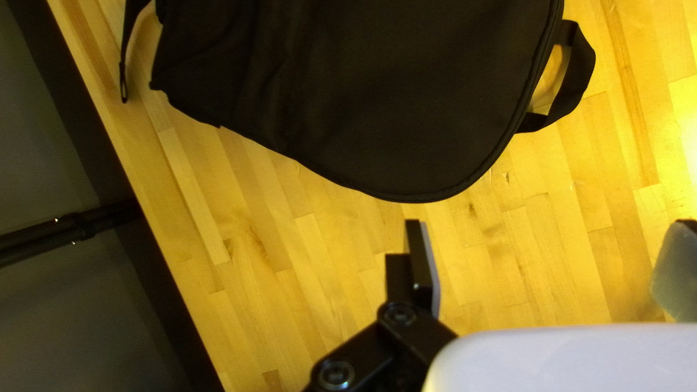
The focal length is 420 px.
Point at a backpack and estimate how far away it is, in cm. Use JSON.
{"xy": [372, 75], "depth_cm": 37.9}
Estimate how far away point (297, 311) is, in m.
0.59
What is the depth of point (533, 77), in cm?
36.6
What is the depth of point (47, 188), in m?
0.64
